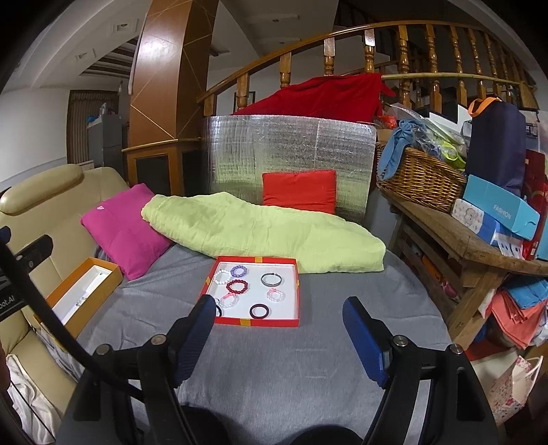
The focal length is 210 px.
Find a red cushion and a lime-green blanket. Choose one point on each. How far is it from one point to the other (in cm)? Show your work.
Red cushion: at (300, 192), depth ~ 111.3 cm
Lime-green blanket: at (260, 236), depth ~ 71.7 cm
Difference in the image plane ~ 30.7 cm
Depth difference = 111.3 - 71.7 = 39.6 cm
Straight-line distance = sqrt(difference in the image plane**2 + depth difference**2) = sqrt(30.7**2 + 39.6**2) = 50.1 cm
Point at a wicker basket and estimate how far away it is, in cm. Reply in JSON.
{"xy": [421, 181], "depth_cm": 66.1}
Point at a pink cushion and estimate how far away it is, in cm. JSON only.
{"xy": [127, 229], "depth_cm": 63.8}
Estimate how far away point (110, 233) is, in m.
0.597
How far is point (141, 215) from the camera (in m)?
0.687
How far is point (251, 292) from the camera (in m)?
0.583
